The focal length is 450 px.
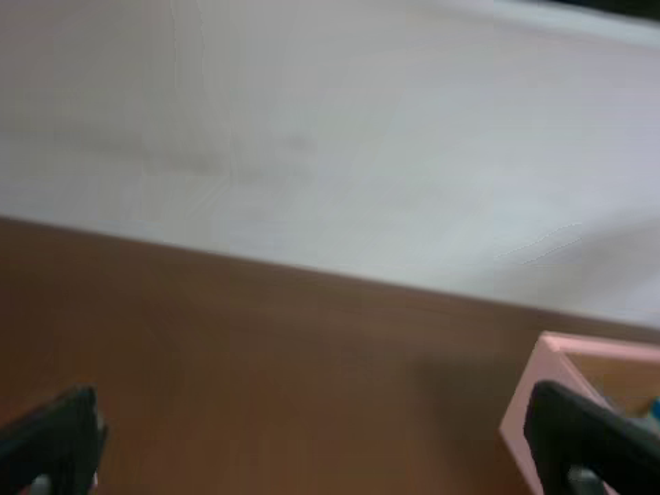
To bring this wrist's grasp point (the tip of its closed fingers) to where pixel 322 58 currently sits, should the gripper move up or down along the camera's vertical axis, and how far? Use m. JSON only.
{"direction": "up", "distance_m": 0.265}

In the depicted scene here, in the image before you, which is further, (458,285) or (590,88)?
(458,285)

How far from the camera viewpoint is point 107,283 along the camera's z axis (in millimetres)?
508

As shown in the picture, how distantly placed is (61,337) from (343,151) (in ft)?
1.256

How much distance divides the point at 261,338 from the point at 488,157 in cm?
37.0

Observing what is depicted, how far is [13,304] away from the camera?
440mm

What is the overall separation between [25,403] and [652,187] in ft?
2.422

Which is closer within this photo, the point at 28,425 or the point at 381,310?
the point at 28,425

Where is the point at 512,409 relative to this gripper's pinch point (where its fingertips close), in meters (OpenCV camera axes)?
(0.163, 0.108, 0.298)

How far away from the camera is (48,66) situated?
1.807 ft

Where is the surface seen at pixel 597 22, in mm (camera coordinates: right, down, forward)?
(313, -263, 525)

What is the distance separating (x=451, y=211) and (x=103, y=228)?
1.606 ft

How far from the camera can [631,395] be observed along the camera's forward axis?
15.59 inches

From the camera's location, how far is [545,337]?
36.2cm

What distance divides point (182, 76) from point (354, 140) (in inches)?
9.09

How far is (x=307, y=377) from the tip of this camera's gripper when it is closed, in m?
0.339

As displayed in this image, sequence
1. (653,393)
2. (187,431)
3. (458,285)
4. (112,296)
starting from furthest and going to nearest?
(458,285)
(112,296)
(653,393)
(187,431)

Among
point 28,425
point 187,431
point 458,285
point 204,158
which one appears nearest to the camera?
point 28,425

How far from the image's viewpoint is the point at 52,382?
0.355 m

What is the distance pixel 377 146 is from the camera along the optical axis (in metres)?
0.581

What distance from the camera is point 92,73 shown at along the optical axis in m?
0.554

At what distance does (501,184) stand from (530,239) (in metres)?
0.093

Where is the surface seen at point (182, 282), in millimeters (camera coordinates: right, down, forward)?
(-181, 43, 541)

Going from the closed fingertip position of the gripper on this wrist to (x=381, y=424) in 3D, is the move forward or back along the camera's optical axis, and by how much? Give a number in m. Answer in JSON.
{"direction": "forward", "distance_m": 0.287}

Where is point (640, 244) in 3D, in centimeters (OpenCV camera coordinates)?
(43.1, -0.5, 62.6)

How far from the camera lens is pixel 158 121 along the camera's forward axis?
0.574 meters

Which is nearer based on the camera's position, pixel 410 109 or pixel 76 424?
pixel 76 424
